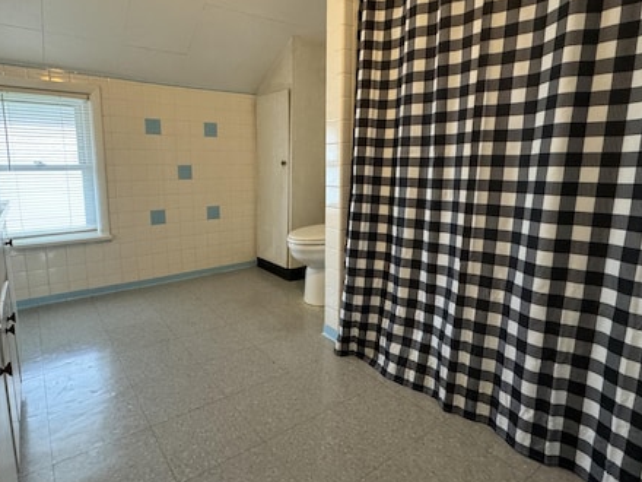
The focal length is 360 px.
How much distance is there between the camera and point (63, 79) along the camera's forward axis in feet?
7.37

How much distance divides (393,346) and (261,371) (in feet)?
2.08

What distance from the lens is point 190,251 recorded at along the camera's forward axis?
9.86 ft

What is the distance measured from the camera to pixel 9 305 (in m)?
1.26

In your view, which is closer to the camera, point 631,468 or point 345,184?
point 631,468

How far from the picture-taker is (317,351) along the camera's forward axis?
196cm

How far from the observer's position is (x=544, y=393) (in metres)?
1.28

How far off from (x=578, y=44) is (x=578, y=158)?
33 cm

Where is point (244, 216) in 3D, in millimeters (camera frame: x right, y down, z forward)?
(-727, -232, 3275)

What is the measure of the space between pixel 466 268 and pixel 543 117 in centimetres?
57

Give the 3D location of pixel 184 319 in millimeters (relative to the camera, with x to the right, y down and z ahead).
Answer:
(-888, 493, 2281)

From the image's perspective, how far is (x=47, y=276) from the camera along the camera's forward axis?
2.39 metres

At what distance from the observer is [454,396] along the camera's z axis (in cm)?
152

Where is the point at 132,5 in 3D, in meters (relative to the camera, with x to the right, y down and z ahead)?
(-1.14, -1.41, 2.00)

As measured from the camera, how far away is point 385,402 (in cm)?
159

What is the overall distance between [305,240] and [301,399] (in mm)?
1006

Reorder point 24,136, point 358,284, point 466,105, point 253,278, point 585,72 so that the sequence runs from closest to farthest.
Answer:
point 585,72, point 466,105, point 358,284, point 24,136, point 253,278

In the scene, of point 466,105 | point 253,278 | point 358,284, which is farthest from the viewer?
point 253,278

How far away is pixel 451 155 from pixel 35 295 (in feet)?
8.99

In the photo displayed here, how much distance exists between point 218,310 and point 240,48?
1.91 m

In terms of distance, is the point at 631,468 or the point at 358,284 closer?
the point at 631,468

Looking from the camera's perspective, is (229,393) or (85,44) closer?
(229,393)

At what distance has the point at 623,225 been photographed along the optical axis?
108 cm
